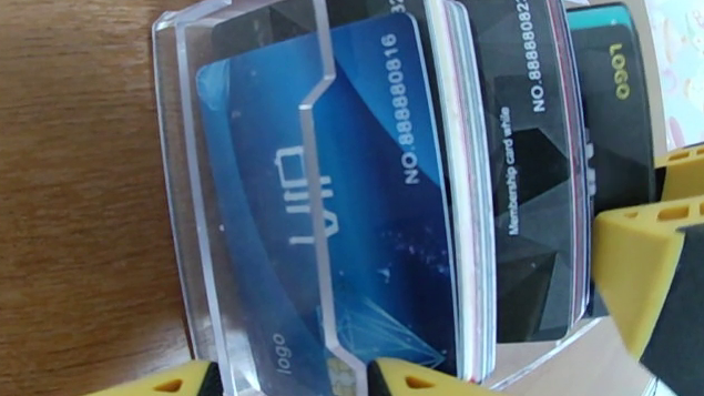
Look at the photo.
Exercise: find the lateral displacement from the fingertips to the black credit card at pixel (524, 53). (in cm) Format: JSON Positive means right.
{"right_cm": 4.4}

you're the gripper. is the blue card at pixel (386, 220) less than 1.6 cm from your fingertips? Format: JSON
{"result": false}

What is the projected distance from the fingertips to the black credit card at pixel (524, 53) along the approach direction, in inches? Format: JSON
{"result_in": 1.0}

